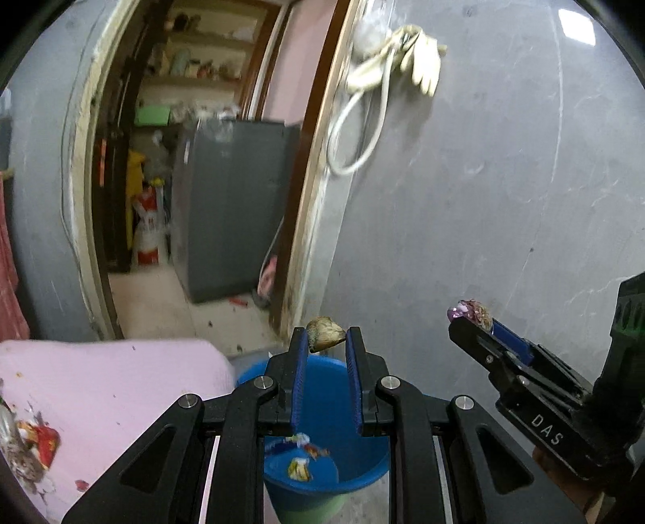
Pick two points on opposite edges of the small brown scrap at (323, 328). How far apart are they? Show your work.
Actual span: about 1.7 cm
Opposite edges: (320, 316), (329, 348)
Apparent span = sqrt((329 - 320)^2 + (348 - 316)^2) = 33 px
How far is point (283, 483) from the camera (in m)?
0.203
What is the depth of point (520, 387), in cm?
7.6
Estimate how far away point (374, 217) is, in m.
0.745
